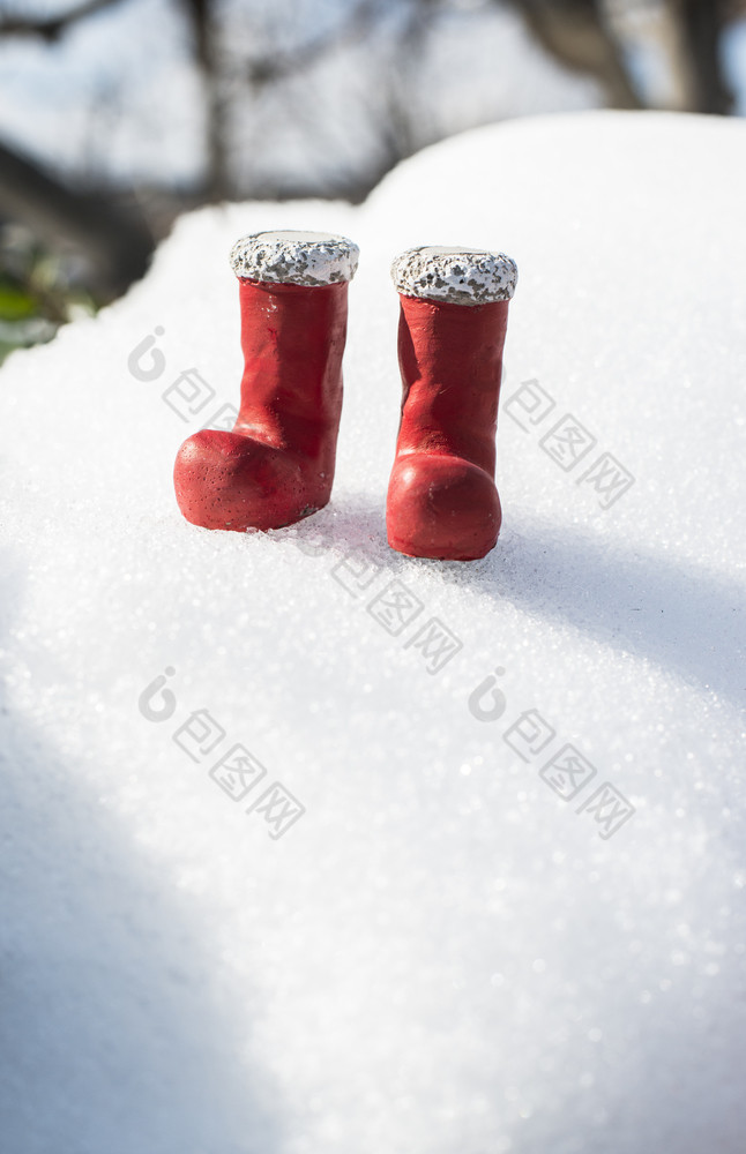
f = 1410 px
Input: Does the red miniature boot near (448, 401) or point (420, 766) sit farther from the camera?
Output: the red miniature boot near (448, 401)
Input: Checking: how far is the white fur cuff on boot near (295, 257) from the red miniature boot near (448, 401)? Use meters.
Output: approximately 0.033 m
Input: I'd like the distance from the camera to the white fur cuff on boot near (295, 257). Use meters.
Output: approximately 0.218 m
Input: Need depth of point (203, 873) from the camera. Use meters.
Output: approximately 0.186 m
Input: What's the depth to point (176, 560)? Use meters.
Output: approximately 0.218 m
Input: What's the depth to point (241, 486)? Use meters.
Output: approximately 0.221 m
Input: How far is point (420, 766) from point (241, 486)? Use meters.
Output: approximately 0.056 m
